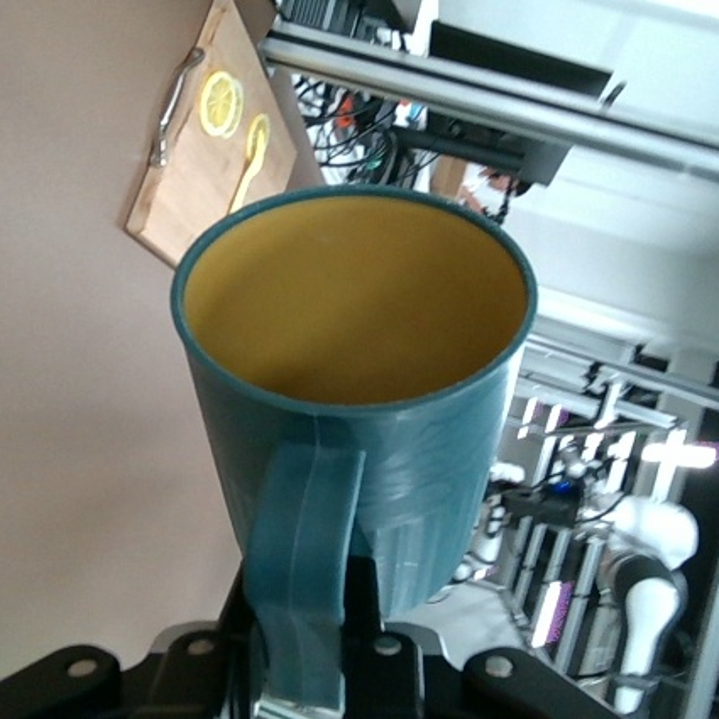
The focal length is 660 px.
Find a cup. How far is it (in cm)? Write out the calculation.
Pixel: (352, 320)
Edges: (326, 189), (428, 596)
Size in the image = √((428 - 326)² + (596 - 189)²) = 420 px
Physical size ≈ 11.4 cm
Depth = focal length · physical size / size in the image = 660 · 11.4 / 420 = 17.9 cm
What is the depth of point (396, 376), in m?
0.200
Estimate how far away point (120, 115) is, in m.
0.511
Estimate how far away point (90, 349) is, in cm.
57.5
